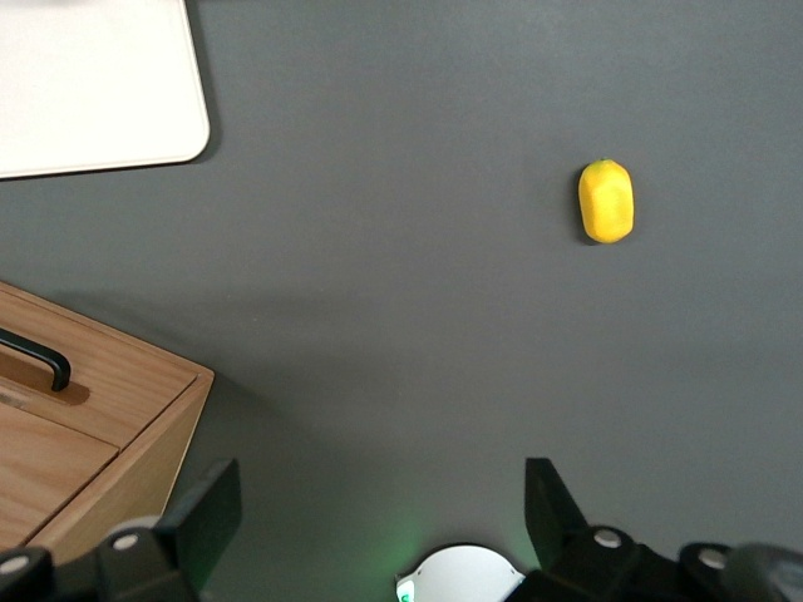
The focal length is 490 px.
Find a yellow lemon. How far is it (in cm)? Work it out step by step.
Pixel: (606, 202)
Endpoints: (606, 159), (606, 243)
Apparent size = 243 − 159 = 84 px
Actual size ≈ 8.1 cm
Depth = focal length × actual size / apparent size = 490 × 8.1 / 84 = 47.2 cm
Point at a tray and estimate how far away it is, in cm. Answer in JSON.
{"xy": [101, 89], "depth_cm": 47.4}
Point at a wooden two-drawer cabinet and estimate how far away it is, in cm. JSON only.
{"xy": [75, 428], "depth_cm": 40.6}
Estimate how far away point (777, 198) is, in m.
0.497
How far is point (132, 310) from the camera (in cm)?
54.9
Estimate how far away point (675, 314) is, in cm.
53.8
